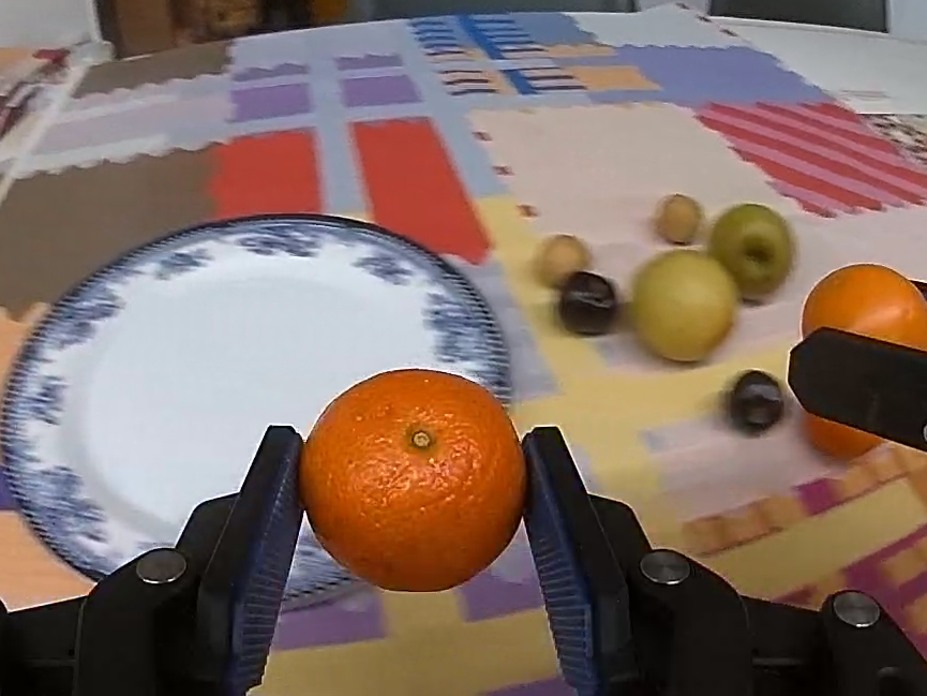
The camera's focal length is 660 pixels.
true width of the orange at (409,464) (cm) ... 3.8
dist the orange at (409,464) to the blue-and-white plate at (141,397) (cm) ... 20.2
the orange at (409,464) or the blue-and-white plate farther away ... blue-and-white plate
